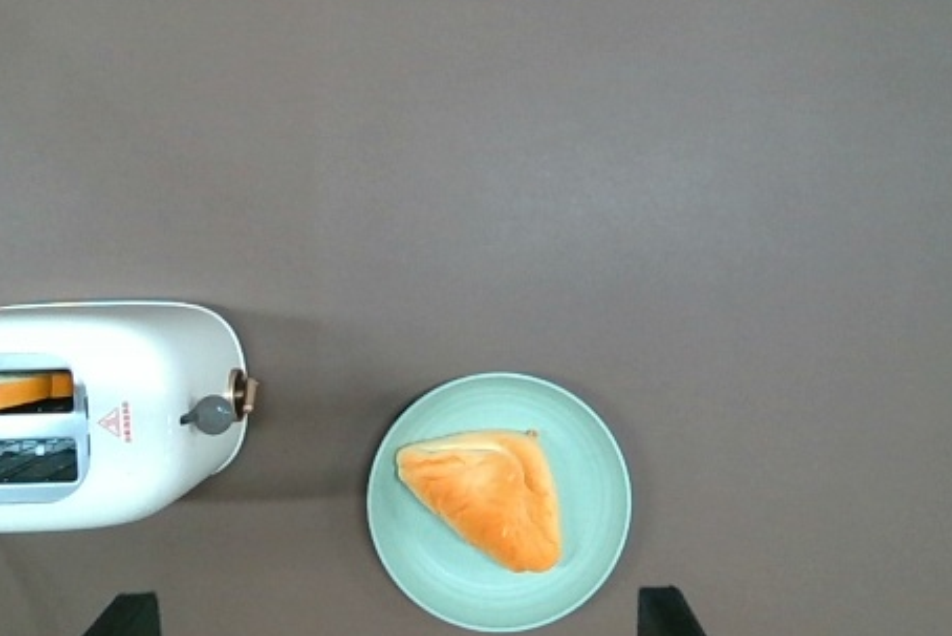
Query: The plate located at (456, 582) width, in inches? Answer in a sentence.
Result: The plate located at (456, 582) measures 7.9 in across.
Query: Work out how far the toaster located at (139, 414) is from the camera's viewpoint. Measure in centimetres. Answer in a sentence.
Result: The range from the camera to the toaster located at (139, 414) is 47.1 cm.
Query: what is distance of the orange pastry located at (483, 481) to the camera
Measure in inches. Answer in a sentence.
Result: The orange pastry located at (483, 481) has a depth from the camera of 23.3 in.
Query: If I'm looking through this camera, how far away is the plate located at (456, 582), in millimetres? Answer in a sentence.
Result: Along the camera's viewing axis, the plate located at (456, 582) is 630 mm out.
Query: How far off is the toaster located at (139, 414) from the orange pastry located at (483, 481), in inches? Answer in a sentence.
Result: From the orange pastry located at (483, 481) to the toaster located at (139, 414) it is 9.7 in.
